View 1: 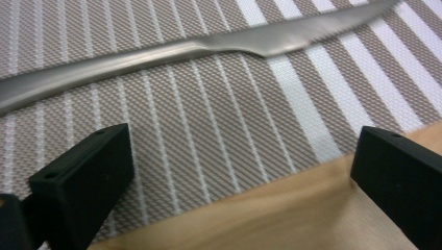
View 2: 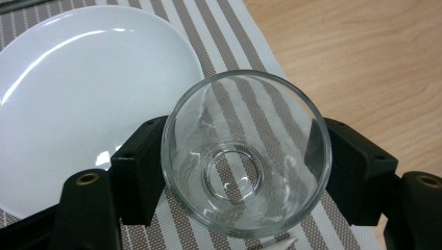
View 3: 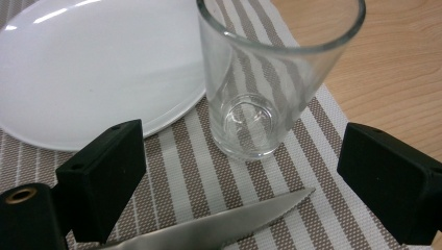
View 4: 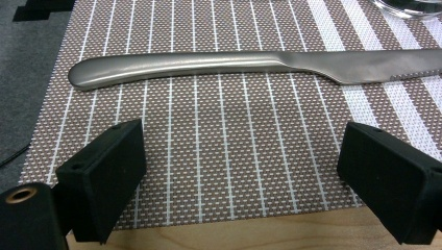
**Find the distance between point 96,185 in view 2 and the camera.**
Approximately 66 mm

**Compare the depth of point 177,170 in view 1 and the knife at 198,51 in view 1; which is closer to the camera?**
Point 177,170 in view 1

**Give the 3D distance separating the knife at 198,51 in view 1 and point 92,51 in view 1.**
Approximately 57 mm

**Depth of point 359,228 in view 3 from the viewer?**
Approximately 147 mm

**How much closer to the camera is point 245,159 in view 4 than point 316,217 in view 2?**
75 mm

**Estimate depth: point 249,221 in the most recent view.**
Approximately 89 mm

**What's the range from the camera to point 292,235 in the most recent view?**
Approximately 86 mm

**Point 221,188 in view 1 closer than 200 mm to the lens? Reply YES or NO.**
YES

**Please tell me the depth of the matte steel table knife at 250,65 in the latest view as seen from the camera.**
Approximately 117 mm

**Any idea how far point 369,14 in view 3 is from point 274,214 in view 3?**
Approximately 246 mm

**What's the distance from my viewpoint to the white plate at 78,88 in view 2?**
Approximately 206 mm

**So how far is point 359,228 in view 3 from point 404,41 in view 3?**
Approximately 200 mm

